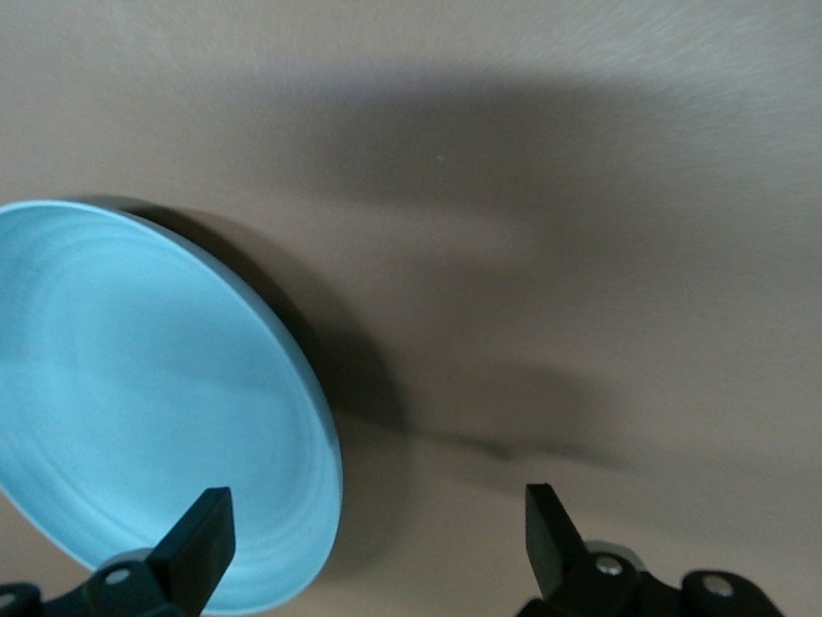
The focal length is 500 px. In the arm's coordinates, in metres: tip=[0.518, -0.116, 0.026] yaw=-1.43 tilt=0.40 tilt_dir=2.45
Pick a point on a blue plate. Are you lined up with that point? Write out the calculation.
Blue plate: at (156, 384)
Spot straight below the gripper: (410, 433)
Error right in the image ≈ -0.116 m
Error up in the image ≈ 0.005 m
Image right, in the arm's axes = (cos(yaw), sin(yaw)) = (cos(-1.43), sin(-1.43)) = (0.140, -0.990)
Image up, in the arm's axes = (-sin(yaw), cos(yaw)) = (0.990, 0.140)
Move = error right · image right + error up · image up = -0.116 · (0.140, -0.990) + 0.005 · (0.990, 0.140) = (-0.011, 0.116) m
New position = tip + move = (0.518, -0.116) + (-0.011, 0.116) = (0.507, 0.000) m
Length of the move = √((-0.011)² + 0.116²) = 0.117 m
Lined up (within 0.02 m)? 0.117 ≥ 0.02, so no
